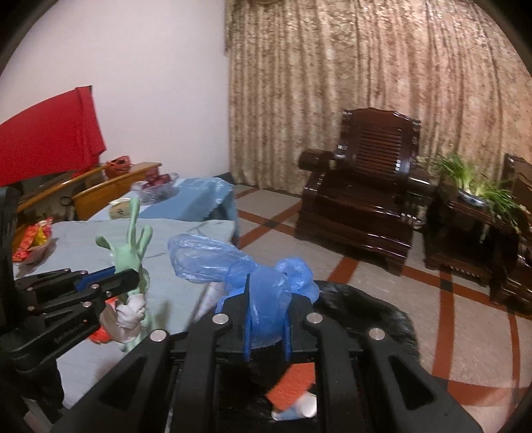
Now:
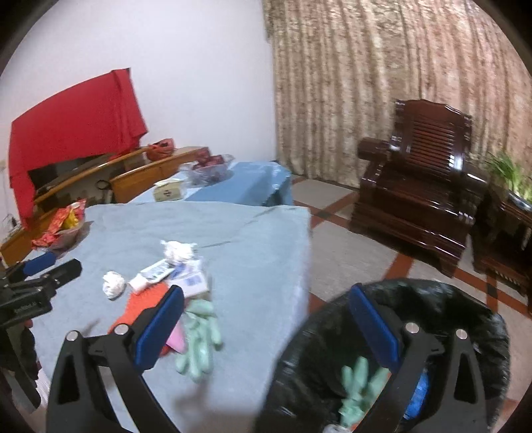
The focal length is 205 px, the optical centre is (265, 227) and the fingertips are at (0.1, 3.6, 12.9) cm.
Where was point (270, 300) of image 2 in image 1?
[186, 298]
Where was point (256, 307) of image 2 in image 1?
[177, 303]
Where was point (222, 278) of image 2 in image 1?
[157, 282]
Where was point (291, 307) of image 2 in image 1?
[202, 303]
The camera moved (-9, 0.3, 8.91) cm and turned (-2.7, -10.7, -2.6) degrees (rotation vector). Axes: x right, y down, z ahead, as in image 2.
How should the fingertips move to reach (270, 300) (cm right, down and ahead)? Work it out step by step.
In image 1: (186, 298)
Lens distortion: too large to triangulate
Depth by eye ≈ 27.9 cm
Right of the camera ≈ 0.6 cm
Down from the camera ≈ 10.5 cm
Offset = (right, down, depth) - fingertips = (0.6, 10.5, 27.9) - (0.1, 3.6, 12.9) = (0.5, 6.9, 15.0) cm
If I closed now, would that point be between the fingertips? no
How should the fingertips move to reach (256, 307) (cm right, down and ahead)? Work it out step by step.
In image 1: (177, 303)
Lens distortion: too large to triangulate
Depth by eye ≈ 27.8 cm
Right of the camera ≈ -1.3 cm
Down from the camera ≈ 11.4 cm
Offset = (right, down, depth) - fingertips = (-1.3, 11.4, 27.8) - (0.1, 3.6, 12.9) = (-1.4, 7.8, 14.9) cm
If I closed now, would that point be between the fingertips? no
